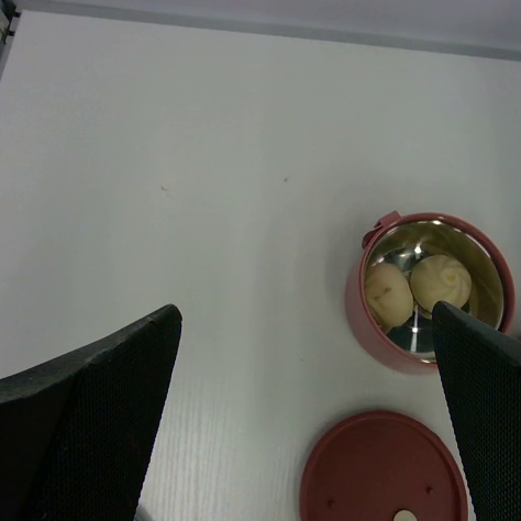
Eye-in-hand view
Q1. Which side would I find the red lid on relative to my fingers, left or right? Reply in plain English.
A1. The red lid lies to the gripper's right.

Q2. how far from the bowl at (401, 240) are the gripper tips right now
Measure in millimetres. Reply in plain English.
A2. The bowl at (401, 240) lies roughly 282 millimetres from the fingertips.

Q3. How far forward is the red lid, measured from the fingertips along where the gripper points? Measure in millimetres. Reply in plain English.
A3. Moving straight along its axis, the tool tip reaches the level of the red lid after 19 millimetres.

